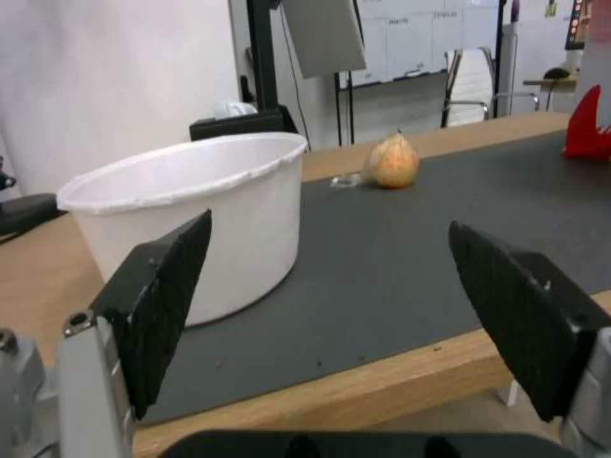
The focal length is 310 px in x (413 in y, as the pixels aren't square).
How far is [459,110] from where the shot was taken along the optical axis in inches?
92.38

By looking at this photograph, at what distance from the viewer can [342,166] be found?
62.9 cm

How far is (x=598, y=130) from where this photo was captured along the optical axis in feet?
1.529

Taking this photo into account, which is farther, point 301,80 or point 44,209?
point 301,80

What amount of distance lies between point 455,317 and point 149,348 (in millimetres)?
207

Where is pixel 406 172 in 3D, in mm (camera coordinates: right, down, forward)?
(152, -64, 464)

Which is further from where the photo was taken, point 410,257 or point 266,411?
point 410,257

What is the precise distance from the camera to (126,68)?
27.91 inches

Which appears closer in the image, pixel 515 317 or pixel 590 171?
pixel 515 317

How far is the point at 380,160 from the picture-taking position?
467 mm

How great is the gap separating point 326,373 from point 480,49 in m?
3.028

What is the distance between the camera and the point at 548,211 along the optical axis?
13.24 inches

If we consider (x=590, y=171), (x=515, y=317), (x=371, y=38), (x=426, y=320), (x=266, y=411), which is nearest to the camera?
(x=515, y=317)

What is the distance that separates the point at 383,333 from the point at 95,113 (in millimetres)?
787

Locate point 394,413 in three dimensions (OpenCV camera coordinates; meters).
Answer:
(0.058, 0.089, 0.197)

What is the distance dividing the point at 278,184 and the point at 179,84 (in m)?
0.603

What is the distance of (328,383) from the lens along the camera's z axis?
19.7cm

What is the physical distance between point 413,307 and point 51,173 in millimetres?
867

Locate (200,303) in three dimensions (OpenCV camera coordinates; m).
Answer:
(-0.083, 0.044, 0.243)

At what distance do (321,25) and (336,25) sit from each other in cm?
9.8

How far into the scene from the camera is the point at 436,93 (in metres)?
3.204

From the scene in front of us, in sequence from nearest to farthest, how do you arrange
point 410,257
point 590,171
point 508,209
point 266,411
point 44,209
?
point 266,411
point 410,257
point 508,209
point 590,171
point 44,209

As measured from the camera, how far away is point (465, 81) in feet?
8.202
